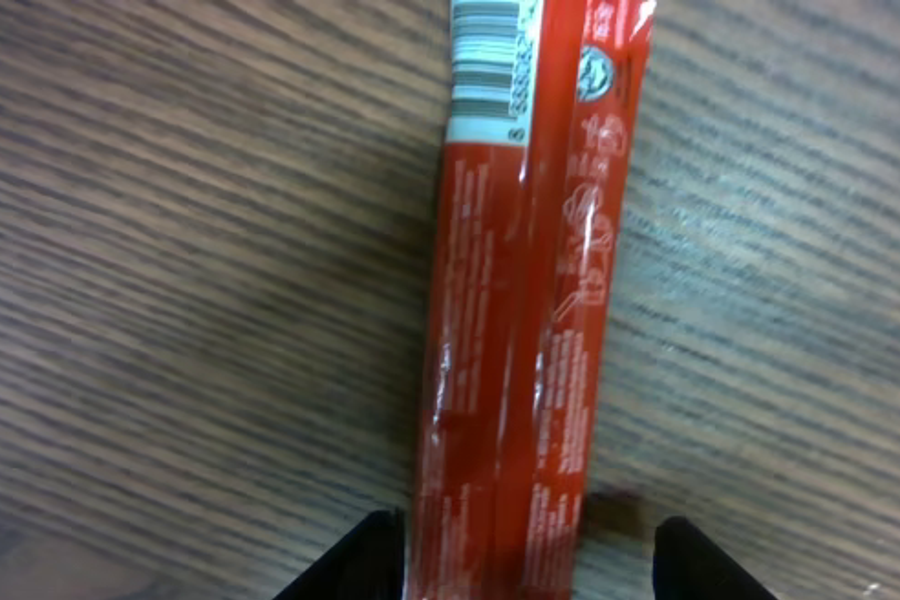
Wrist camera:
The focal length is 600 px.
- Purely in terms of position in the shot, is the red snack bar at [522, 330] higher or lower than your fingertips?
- higher
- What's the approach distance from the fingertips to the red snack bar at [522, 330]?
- 12 millimetres
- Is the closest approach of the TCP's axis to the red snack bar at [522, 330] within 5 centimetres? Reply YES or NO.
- YES
